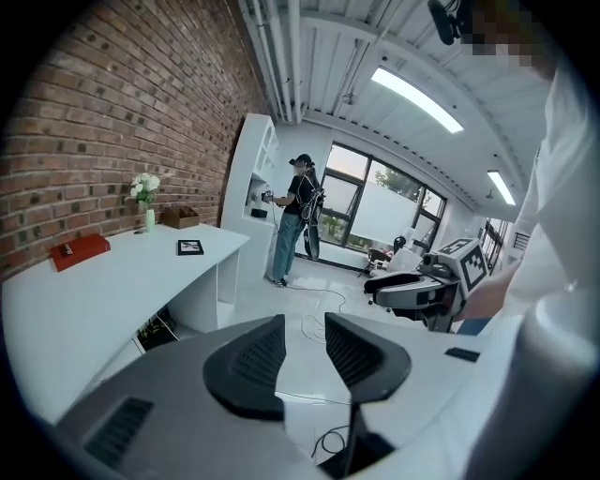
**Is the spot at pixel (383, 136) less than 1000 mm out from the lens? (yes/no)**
no

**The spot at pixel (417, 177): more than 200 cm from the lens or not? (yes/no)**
yes

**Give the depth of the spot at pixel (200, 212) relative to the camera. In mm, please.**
Maybe 1139 mm.

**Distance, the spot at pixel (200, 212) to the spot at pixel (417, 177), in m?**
About 4.312 m apart.

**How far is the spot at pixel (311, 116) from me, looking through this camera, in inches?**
Roughly 85.6 in.

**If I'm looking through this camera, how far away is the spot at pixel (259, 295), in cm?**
148.1 cm from the camera.

